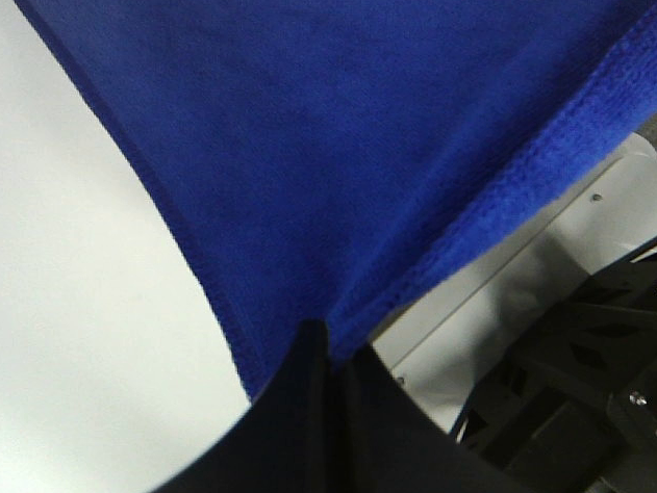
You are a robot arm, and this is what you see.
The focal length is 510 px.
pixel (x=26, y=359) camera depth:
28.9 centimetres
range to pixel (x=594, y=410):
36.9 centimetres
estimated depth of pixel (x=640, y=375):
34.3 centimetres
